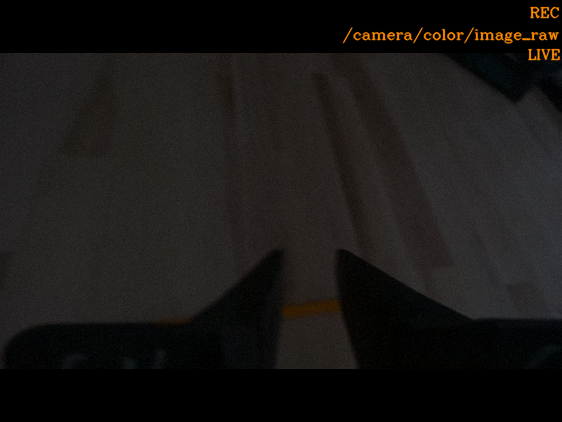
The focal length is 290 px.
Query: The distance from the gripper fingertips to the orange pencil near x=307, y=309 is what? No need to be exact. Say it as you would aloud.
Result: nine centimetres
